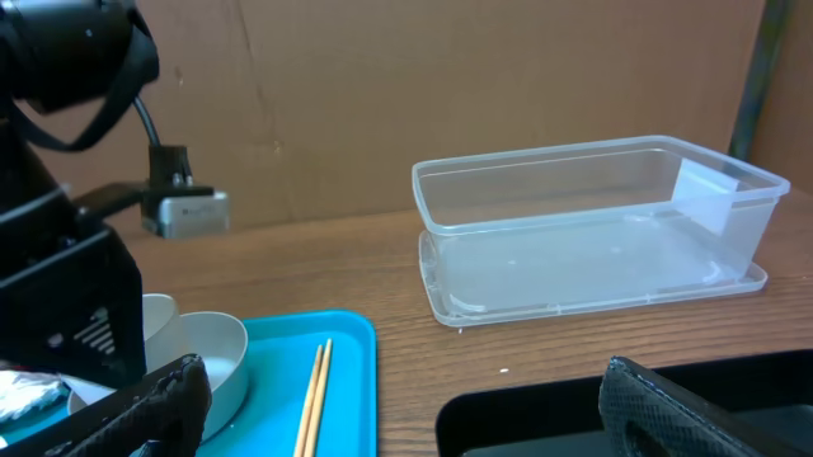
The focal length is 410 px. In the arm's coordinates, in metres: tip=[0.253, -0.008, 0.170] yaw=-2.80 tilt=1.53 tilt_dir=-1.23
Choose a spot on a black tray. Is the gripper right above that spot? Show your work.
Black tray: at (534, 425)
Going straight down, the gripper lands: below the image
Error right in the image ≈ 0.068 m
Error up in the image ≈ 0.112 m
Image right, in the arm's axes = (cos(yaw), sin(yaw)) = (cos(-2.80), sin(-2.80)) = (-0.942, -0.335)
Image up, in the arm's axes = (-sin(yaw), cos(yaw)) = (0.335, -0.942)
Move = error right · image right + error up · image up = 0.068 · (-0.942, -0.335) + 0.112 · (0.335, -0.942) = (-0.027, -0.128) m
New position = tip + move = (0.253, -0.008) + (-0.027, -0.128) = (0.226, -0.136) m
Length of the move = √((-0.027)² + (-0.128)²) = 0.131 m
Lined up (within 0.02 m)? 0.131 ≥ 0.02, so no
